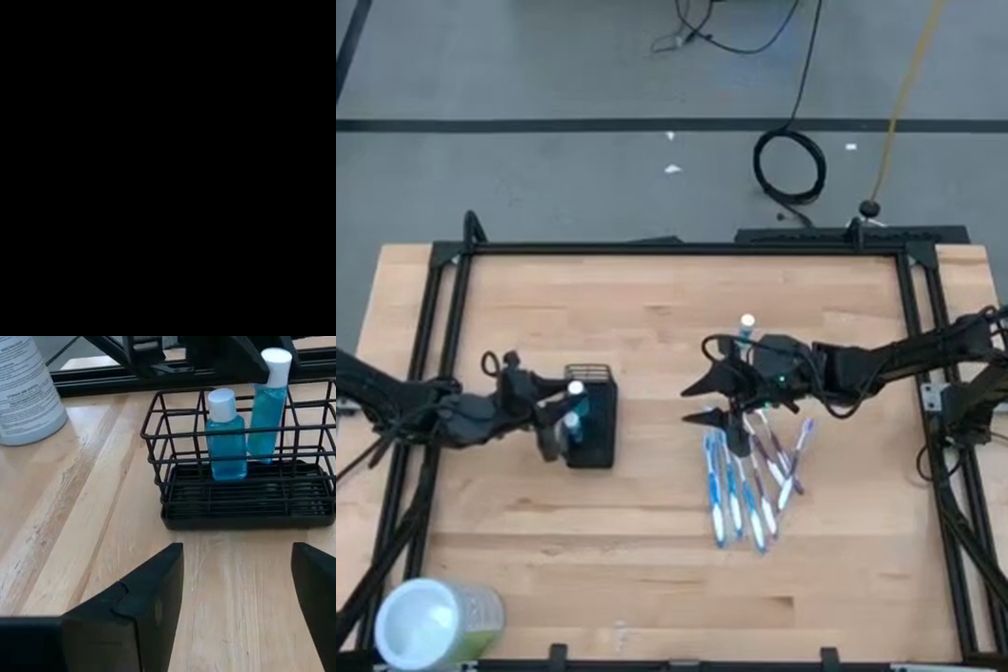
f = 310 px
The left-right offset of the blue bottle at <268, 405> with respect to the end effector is 3 centimeters right.
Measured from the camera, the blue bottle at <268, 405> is 23 centimeters away.
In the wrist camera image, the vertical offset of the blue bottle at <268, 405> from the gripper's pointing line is 4 centimeters up.
